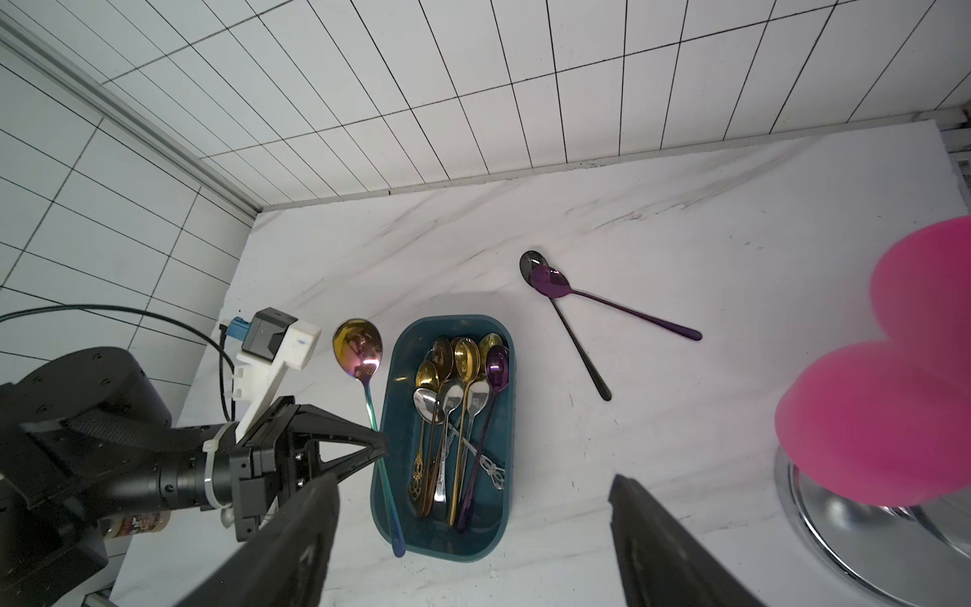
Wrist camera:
[INFO] fingertip centering move for the storage box near (x=451, y=546): 24 mm to the left, then 293 mm down
[INFO] the rainbow spoon near (x=358, y=347) forward offset from the fingertips along the gripper's pointing direction: 192 mm
[INFO] TCP lateral offset to the rainbow spoon near (x=358, y=347): 103 mm to the left
